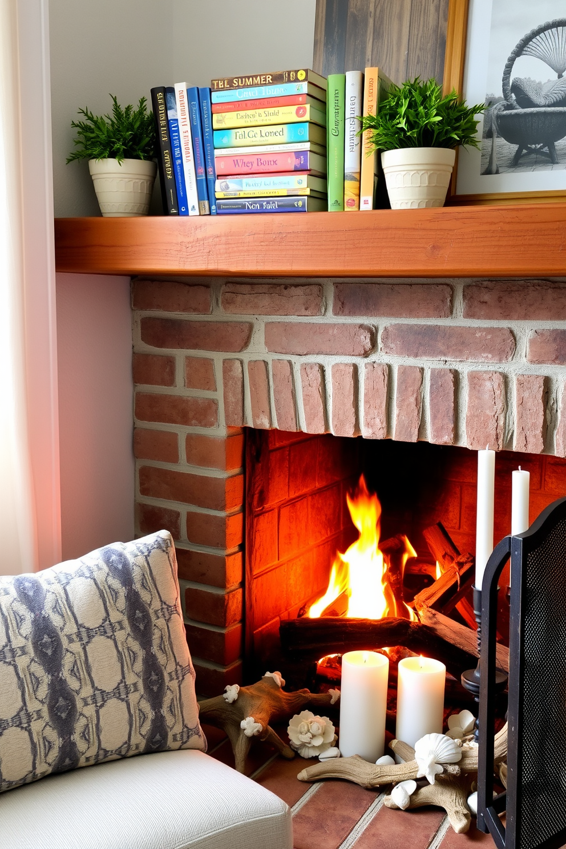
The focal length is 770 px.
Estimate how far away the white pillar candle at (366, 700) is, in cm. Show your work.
Edges: (365, 650), (361, 757)
True size ≈ 22.6 cm
Size in pixels = √((365 - 361)² + (757 - 650)²) = 107 px
Distance = focal length × true size / size in pixels = 770 × 22.6 / 107 = 162.6 cm
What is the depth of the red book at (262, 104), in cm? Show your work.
Edges: (212, 104), (325, 102)
True size ≈ 20.5 cm
Size in pixels = √((325 - 212)² + (104 - 102)²) = 113 px
Distance = focal length × true size / size in pixels = 770 × 20.5 / 113 = 139.7 cm
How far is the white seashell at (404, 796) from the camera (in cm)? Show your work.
Edges: (413, 780), (400, 808)
True size ≈ 6.1 cm
Size in pixels = √((413 - 400)² + (808 - 780)²) = 31 px
Distance = focal length × true size / size in pixels = 770 × 6.1 / 31 = 151.5 cm
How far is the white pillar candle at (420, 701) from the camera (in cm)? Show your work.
Edges: (417, 657), (414, 747)
True size ≈ 19.0 cm
Size in pixels = √((417 - 414)² + (747 - 657)²) = 90 px
Distance = focal length × true size / size in pixels = 770 × 19.0 / 90 = 162.6 cm
